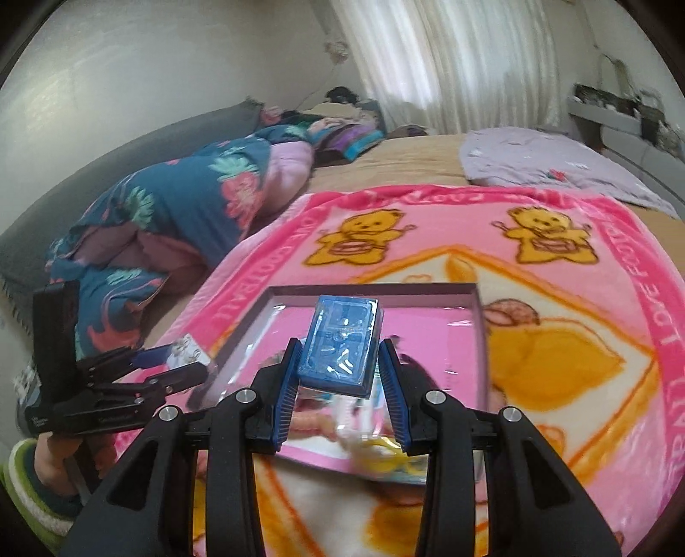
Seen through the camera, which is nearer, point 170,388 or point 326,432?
point 170,388

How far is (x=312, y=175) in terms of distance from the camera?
115.0 centimetres

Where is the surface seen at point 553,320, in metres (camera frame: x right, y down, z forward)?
(0.259, 0.047, 0.238)

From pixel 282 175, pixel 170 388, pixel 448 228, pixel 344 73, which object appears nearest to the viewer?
pixel 170 388

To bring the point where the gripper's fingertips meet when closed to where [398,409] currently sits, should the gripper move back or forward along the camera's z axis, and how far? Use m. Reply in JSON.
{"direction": "back", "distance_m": 0.052}

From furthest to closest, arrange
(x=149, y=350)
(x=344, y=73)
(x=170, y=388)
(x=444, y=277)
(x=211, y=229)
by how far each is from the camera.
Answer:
(x=344, y=73) > (x=211, y=229) > (x=444, y=277) > (x=149, y=350) > (x=170, y=388)

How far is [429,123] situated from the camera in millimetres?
2123

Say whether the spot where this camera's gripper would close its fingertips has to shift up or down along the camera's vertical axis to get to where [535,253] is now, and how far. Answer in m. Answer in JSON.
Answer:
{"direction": "up", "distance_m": 0.082}

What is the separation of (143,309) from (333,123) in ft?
5.95

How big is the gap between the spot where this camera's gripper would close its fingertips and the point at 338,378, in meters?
0.03

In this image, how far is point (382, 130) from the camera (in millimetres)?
2199

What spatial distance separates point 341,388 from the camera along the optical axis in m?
0.10

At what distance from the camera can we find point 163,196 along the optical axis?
446mm

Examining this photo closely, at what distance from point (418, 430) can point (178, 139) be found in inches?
69.50

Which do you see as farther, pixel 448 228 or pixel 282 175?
pixel 282 175

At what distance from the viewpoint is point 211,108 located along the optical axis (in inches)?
60.05

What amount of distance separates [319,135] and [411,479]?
1.45 meters

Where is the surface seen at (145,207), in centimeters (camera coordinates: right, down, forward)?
(-41.3, -15.8, 43.1)

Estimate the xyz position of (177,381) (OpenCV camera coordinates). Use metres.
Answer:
(-0.120, 0.073, 0.157)

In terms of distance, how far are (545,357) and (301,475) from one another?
27.5 cm

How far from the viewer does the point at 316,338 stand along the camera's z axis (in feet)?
0.36

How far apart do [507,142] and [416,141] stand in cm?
51.3

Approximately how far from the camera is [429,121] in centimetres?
211.5

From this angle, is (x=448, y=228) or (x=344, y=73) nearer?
(x=448, y=228)

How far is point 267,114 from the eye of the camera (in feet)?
5.72

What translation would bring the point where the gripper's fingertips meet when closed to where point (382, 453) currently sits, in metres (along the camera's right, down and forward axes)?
(0.032, 0.097, 0.042)

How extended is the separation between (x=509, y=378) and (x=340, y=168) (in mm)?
1128
